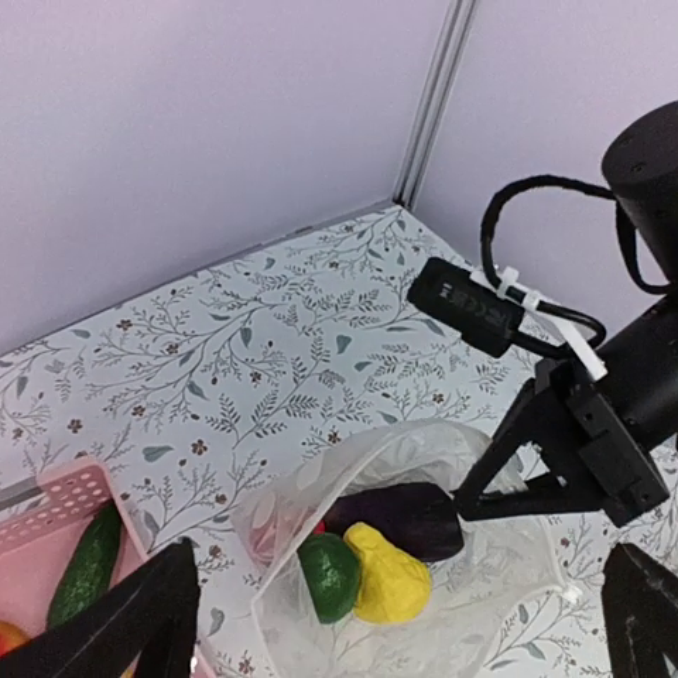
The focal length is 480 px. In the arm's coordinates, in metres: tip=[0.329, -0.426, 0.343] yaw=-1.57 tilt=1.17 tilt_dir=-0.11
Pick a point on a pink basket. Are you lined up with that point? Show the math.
Pink basket: at (10, 564)
Where the gripper would land, going straight down: (297, 648)
Error right in the image ≈ -0.281 m
Error up in the image ≈ 0.016 m
Image right, in the arm's axes = (cos(yaw), sin(yaw)) = (cos(-1.57), sin(-1.57)) = (0.001, -1.000)
Image up, in the arm's axes = (-sin(yaw), cos(yaw)) = (1.000, 0.001)
Move = error right × image right + error up × image up = -0.281 × (0.001, -1.000) + 0.016 × (1.000, 0.001) = (0.016, 0.281) m
New position = tip + move = (0.329, -0.426) + (0.016, 0.281) = (0.345, -0.145) m
Length of the move = √(0.016² + 0.281²) = 0.281 m
Lined up (within 0.02 m)? 0.281 ≥ 0.02, so no
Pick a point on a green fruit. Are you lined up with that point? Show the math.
Green fruit: at (329, 564)
Where the gripper would land, going straight down: (297, 648)
Error right in the image ≈ 0.013 m
Error up in the image ≈ 0.061 m
Image right, in the arm's axes = (cos(yaw), sin(yaw)) = (cos(-1.57), sin(-1.57)) = (0.001, -1.000)
Image up, in the arm's axes = (-sin(yaw), cos(yaw)) = (1.000, 0.001)
Move = error right × image right + error up × image up = 0.013 × (0.001, -1.000) + 0.061 × (1.000, 0.001) = (0.061, -0.013) m
New position = tip + move = (0.329, -0.426) + (0.061, -0.013) = (0.390, -0.439) m
Length of the move = √(0.061² + (-0.013)²) = 0.062 m
Lined up (within 0.02 m)? 0.062 ≥ 0.02, so no
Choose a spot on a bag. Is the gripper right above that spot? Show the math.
Bag: at (506, 564)
Where the gripper would land, going straight down: (297, 648)
Error right in the image ≈ 0.203 m
Error up in the image ≈ 0.092 m
Image right, in the arm's axes = (cos(yaw), sin(yaw)) = (cos(-1.57), sin(-1.57)) = (0.001, -1.000)
Image up, in the arm's axes = (-sin(yaw), cos(yaw)) = (1.000, 0.001)
Move = error right × image right + error up × image up = 0.203 × (0.001, -1.000) + 0.092 × (1.000, 0.001) = (0.092, -0.203) m
New position = tip + move = (0.329, -0.426) + (0.092, -0.203) = (0.421, -0.629) m
Length of the move = √(0.092² + (-0.203)²) = 0.223 m
Lined up (within 0.02 m)? 0.223 ≥ 0.02, so no
